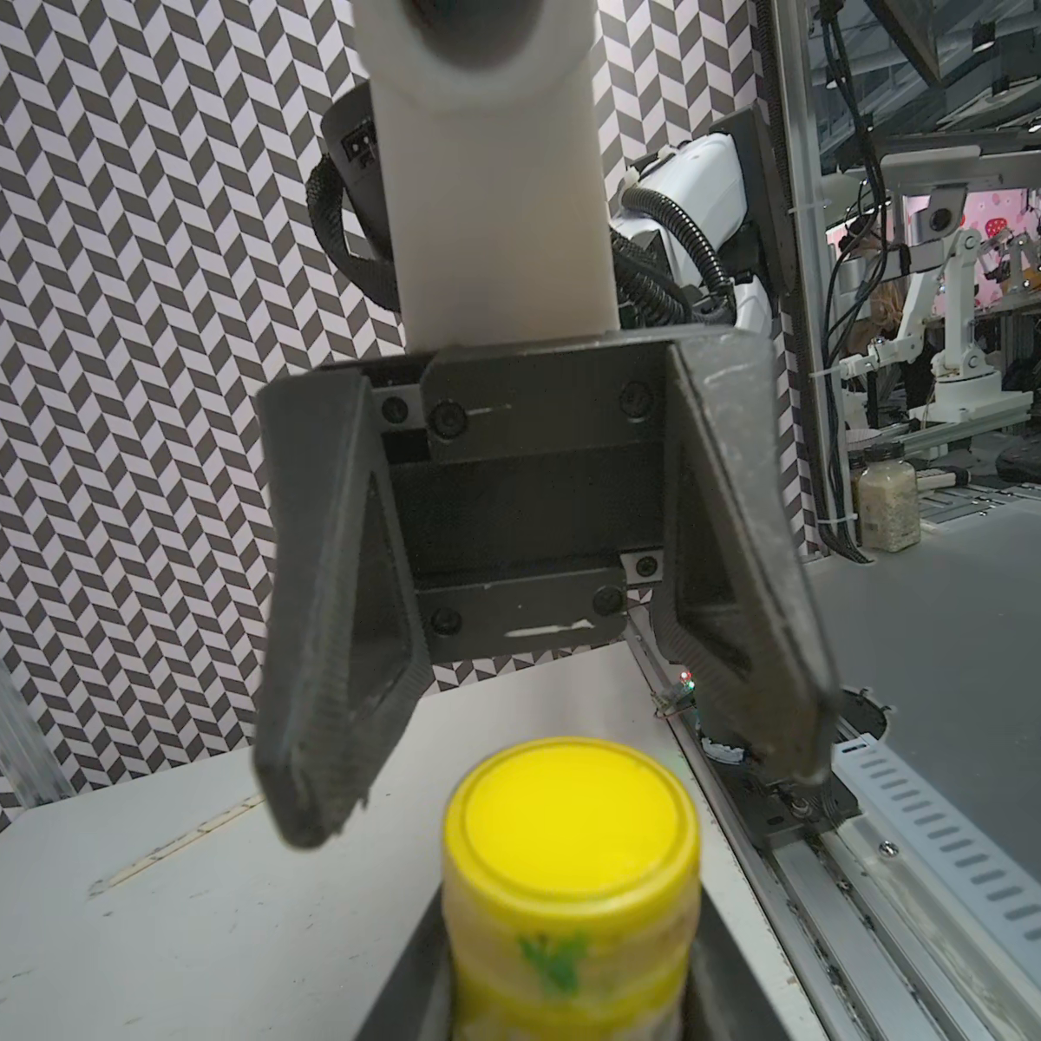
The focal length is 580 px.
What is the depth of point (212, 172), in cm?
57.1
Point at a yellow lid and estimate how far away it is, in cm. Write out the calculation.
Pixel: (569, 823)
Endpoints: (444, 832), (697, 832)
Apparent size = 697 - 444 = 253 px
True size ≈ 3.1 cm
Depth = focal length × true size / apparent size = 580 × 3.1 / 253 = 7.1 cm
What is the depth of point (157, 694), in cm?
68.7
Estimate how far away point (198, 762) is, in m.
0.642
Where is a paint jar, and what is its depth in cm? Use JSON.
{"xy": [565, 974], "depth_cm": 6.2}
